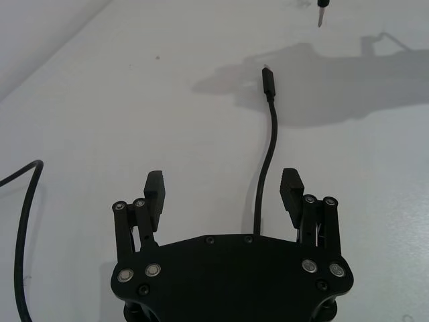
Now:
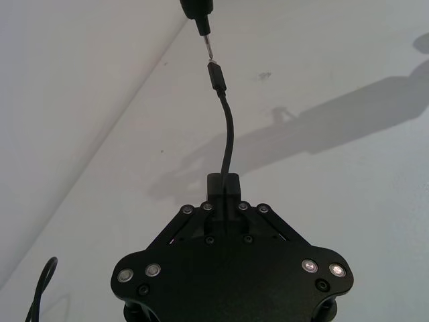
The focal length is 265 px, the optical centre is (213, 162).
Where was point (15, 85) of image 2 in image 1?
out of view
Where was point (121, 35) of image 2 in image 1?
out of view
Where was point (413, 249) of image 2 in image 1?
[412, 238]
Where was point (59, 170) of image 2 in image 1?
[36, 45]
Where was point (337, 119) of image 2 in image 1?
[375, 83]
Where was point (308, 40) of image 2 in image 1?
out of view
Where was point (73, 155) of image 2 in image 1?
[56, 32]
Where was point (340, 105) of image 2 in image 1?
[383, 68]
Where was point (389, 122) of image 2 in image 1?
out of view
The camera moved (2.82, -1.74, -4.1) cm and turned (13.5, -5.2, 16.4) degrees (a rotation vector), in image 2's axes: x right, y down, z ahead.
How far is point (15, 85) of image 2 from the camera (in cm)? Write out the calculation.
In image 1: out of view, so can't triangulate
Depth ≈ 45.4 cm
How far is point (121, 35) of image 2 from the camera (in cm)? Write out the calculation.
In image 1: out of view, so can't triangulate
Depth ≈ 66.6 cm
